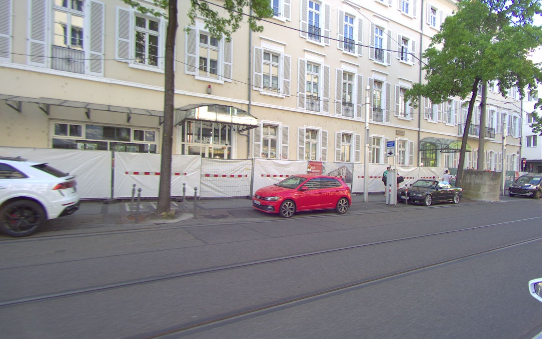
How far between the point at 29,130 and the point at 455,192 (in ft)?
66.6

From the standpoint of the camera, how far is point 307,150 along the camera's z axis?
17.2m

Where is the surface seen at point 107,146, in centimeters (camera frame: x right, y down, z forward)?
(-696, -100, 1168)

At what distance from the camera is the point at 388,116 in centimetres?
2058

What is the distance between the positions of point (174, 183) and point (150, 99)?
378 cm

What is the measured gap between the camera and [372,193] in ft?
59.7

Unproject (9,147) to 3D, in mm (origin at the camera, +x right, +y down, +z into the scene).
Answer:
(-8976, -802, 9466)

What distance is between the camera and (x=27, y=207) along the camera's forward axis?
6.33 meters

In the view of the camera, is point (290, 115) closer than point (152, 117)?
No

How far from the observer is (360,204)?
41.7 ft

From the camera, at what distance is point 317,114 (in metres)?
17.2

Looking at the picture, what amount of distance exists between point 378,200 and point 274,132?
6655 millimetres

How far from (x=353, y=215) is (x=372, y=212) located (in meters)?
1.41

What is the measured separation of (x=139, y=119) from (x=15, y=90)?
13.6 feet

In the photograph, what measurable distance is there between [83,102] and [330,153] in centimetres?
1321

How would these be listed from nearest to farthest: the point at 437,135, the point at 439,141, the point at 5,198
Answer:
the point at 5,198
the point at 439,141
the point at 437,135

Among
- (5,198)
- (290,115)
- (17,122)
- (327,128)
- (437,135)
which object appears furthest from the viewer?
(437,135)

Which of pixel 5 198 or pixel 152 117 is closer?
pixel 5 198

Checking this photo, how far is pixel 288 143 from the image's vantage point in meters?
16.2

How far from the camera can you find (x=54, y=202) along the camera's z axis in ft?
21.4

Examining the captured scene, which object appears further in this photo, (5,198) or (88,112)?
(88,112)

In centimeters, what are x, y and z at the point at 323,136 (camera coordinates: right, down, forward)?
(317, -209, 1744)

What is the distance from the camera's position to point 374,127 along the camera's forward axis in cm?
1990
